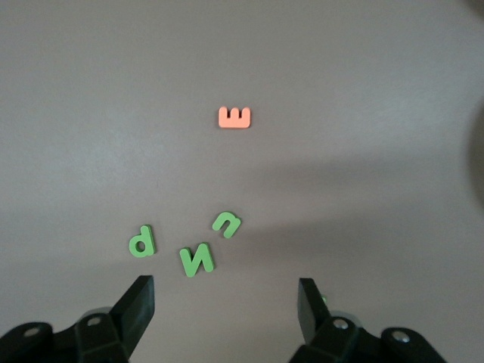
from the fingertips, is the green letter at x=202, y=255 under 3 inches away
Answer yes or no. no
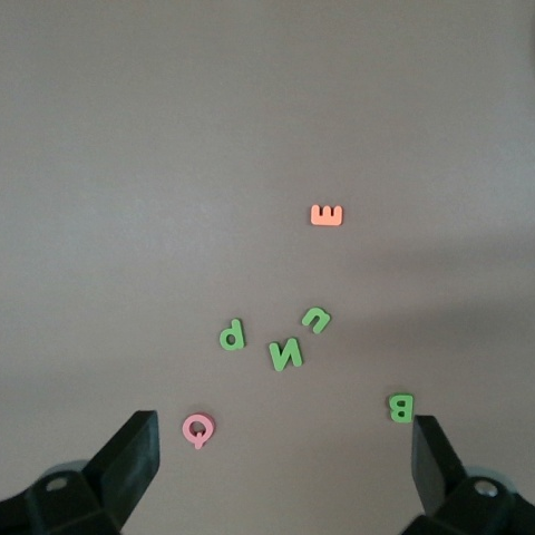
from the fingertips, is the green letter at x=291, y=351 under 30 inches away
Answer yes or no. yes
